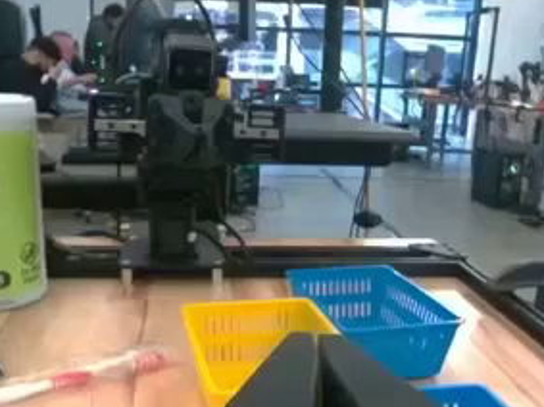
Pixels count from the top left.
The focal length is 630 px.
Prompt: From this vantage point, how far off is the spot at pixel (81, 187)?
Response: 1030 millimetres

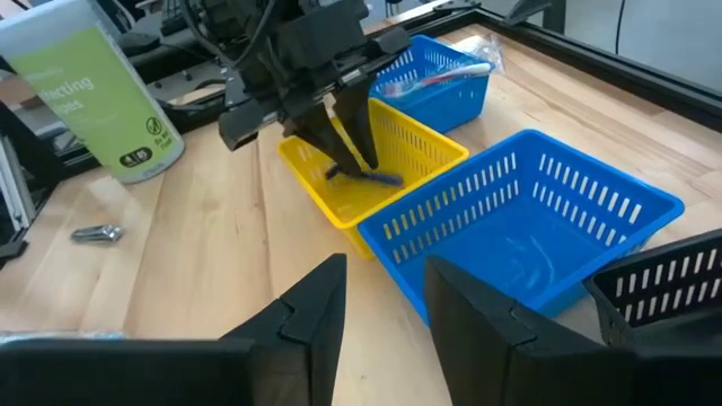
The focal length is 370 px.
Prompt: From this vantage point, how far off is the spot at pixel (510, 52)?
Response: 488 millimetres

